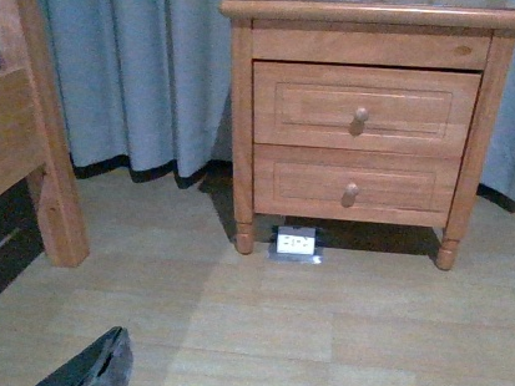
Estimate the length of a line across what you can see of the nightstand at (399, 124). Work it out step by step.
Real span ≈ 43.3 cm
Edges: (232, 111), (490, 132)
Span in the image = sqrt((490 - 232)^2 + (132 - 111)^2) = 259 px
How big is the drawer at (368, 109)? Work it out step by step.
Real span ≈ 36.2 cm
Edges: (255, 102), (470, 116)
Span in the image = sqrt((470 - 255)^2 + (116 - 102)^2) = 215 px
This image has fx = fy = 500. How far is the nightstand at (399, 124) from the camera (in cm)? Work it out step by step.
Depth = focal length * real span / span in the image = 500 * 43.3 / 259 = 83.6 cm
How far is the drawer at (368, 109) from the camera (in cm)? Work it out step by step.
Depth = focal length * real span / span in the image = 500 * 36.2 / 215 = 84.2 cm
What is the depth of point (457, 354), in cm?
82.2
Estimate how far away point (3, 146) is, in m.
0.728
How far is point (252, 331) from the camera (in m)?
0.860
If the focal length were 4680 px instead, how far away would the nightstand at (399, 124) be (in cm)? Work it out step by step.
Depth = focal length * real span / span in the image = 4680 * 43.3 / 259 = 782.4 cm
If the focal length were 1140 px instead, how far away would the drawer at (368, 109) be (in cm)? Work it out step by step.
Depth = focal length * real span / span in the image = 1140 * 36.2 / 215 = 191.9 cm
